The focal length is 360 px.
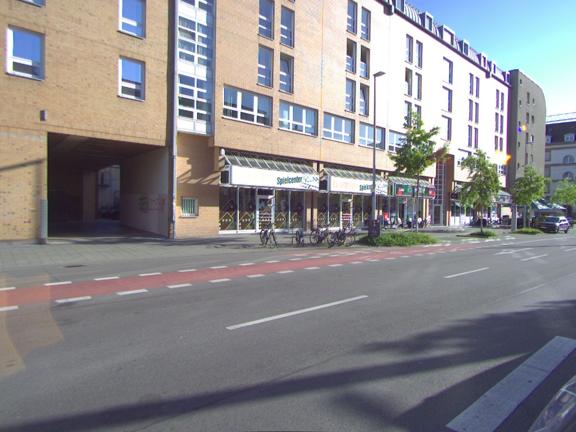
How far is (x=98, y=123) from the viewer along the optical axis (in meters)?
15.2

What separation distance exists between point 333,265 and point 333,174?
47.1 feet

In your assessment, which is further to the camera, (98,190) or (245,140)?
(98,190)

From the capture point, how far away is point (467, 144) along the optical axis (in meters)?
38.4

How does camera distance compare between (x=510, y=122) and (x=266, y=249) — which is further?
(x=510, y=122)

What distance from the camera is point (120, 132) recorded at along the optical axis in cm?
1574

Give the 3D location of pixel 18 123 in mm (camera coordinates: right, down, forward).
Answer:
(-10175, -3353, 13363)

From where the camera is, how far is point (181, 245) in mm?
14953

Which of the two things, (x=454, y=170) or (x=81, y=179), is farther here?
(x=454, y=170)

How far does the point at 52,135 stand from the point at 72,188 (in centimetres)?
1502

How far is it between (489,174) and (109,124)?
84.0 ft

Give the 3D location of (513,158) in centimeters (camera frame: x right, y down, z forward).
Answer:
(2963, -728, 4719)

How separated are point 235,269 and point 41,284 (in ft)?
14.3

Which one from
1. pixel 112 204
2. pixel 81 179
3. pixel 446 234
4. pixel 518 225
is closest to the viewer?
pixel 446 234

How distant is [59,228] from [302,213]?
1435 cm

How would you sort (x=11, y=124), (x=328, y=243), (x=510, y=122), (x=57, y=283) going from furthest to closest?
(x=510, y=122) → (x=328, y=243) → (x=11, y=124) → (x=57, y=283)

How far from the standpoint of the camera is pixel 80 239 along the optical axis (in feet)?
49.6

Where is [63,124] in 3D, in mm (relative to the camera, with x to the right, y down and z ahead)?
(-9061, -3581, 14322)

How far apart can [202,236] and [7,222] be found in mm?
8200

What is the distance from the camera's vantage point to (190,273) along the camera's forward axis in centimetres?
894

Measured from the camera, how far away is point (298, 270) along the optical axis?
9514 mm

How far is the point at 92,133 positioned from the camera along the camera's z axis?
1501cm

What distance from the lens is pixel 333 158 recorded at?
2479cm
